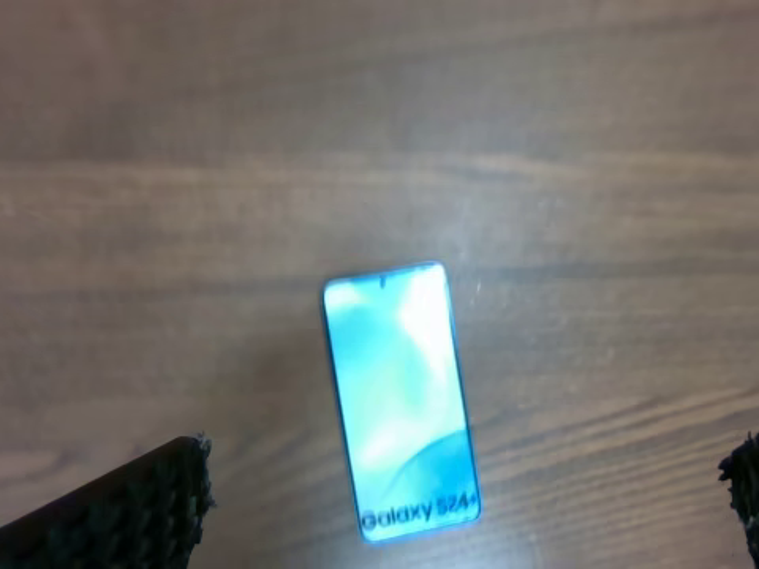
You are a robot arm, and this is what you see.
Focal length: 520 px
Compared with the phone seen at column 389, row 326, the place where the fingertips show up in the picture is lower.
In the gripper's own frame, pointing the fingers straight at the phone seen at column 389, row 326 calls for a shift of 4.0 cm left and 8.4 cm down.
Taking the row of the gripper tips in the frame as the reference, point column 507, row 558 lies below it.
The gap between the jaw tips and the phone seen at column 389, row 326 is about 21.5 cm.
